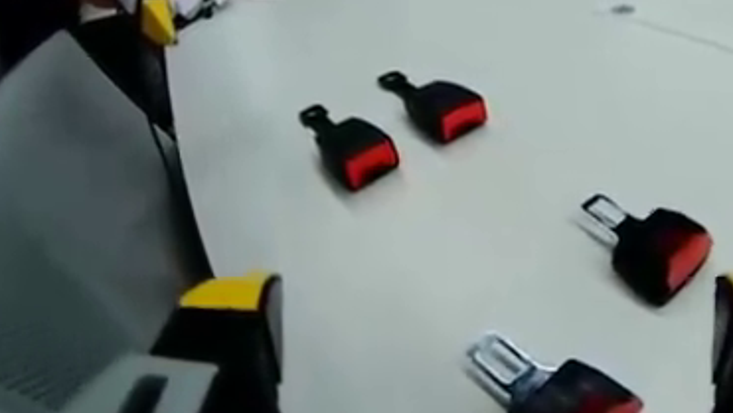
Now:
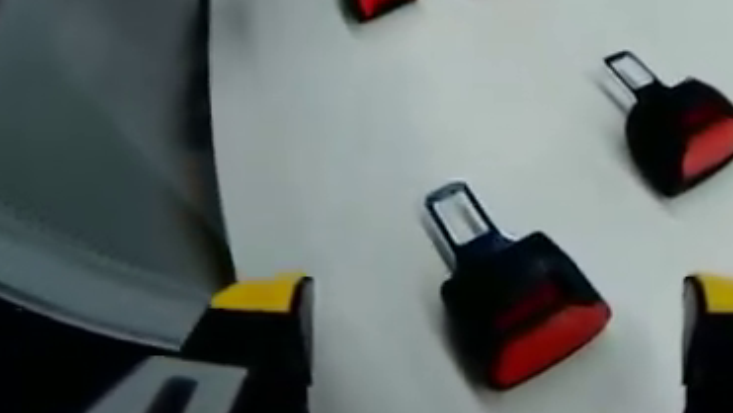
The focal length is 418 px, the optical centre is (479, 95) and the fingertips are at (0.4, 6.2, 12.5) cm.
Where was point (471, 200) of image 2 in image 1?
[505, 346]
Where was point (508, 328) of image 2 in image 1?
out of view
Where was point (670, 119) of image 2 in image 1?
[649, 246]
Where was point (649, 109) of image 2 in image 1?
[629, 242]
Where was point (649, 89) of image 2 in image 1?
[625, 225]
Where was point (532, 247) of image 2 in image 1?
[569, 372]
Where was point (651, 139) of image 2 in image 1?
[636, 265]
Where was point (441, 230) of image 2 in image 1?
[488, 375]
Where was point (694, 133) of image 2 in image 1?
[672, 253]
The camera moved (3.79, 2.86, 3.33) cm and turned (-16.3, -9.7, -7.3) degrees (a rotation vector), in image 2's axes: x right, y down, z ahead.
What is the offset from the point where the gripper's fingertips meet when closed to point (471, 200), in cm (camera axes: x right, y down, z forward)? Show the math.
Same point in image 1: (505, 346)
Lens distortion: significant, but it mostly cancels in the depth
Corrected for the turn = (505, 346) rotated by (16.3, 9.7, 7.3) degrees = (548, 213)
Parallax in x = 548 - 471 = 77 px
Pixels from centre = 548 - 479 = 69 px
Depth = (focal length × move right - pixels from centre × move ahead) / parallax = (418 × 3.79 - 69 × 3.33) / 77 = (1584.22 - 229.77) / 77 = 1354.45 / 77 = 17.6 cm
Right of the camera = (x - centre x) × depth / focal length = (471 - 479) × 17.6 / 418 = -0.3 cm
Down from the camera = (y - centre y) × depth / focal length = (200 - 95) × 17.6 / 418 = 4.4 cm
From the fingertips = (right, down, depth) - fingertips = (-0.3, 4.4, 17.6) - (0.4, 6.2, 12.5) = (-0.7, -1.8, 5.1) cm
Between the fingers? no
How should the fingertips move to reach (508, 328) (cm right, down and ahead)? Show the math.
Same point in image 1: out of view, so can't triangulate
Depth by eye ≈ 11.8 cm
Right of the camera ≈ 0.9 cm
Down from the camera ≈ 7.4 cm
From the fingertips = (right, down, depth) - fingertips = (0.9, 7.4, 11.8) - (0.4, 6.2, 12.5) = (0.5, 1.2, -0.7) cm
Between the fingers? maybe
